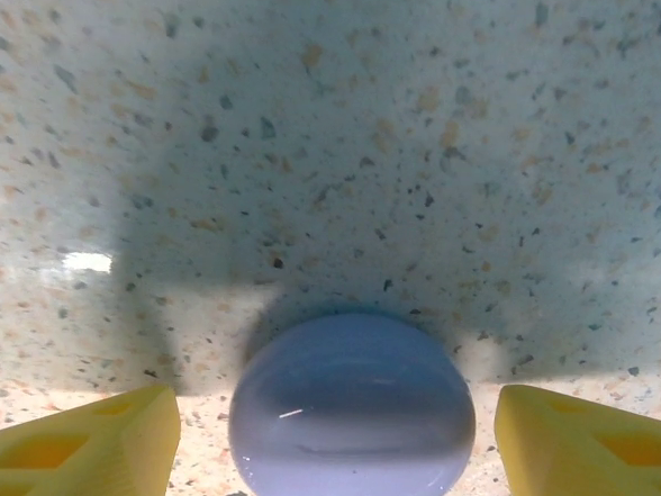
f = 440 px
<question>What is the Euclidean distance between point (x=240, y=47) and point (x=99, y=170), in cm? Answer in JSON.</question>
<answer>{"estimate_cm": 3.3}</answer>
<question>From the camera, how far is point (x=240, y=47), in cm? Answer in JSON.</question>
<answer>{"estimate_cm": 6.8}</answer>
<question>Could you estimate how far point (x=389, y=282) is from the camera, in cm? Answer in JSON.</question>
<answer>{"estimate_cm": 8.7}</answer>
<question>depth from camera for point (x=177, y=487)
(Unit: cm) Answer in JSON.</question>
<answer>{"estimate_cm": 11.5}</answer>
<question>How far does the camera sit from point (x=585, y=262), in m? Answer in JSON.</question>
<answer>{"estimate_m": 0.086}</answer>
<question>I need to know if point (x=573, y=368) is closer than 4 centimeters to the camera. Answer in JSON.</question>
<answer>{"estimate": false}</answer>
